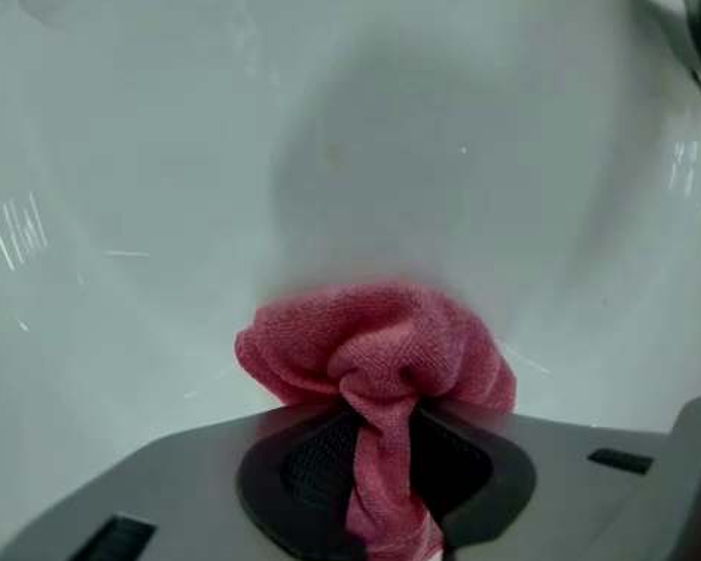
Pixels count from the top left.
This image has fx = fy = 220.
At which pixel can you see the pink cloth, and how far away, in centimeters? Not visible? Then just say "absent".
[372, 351], 7.9 cm
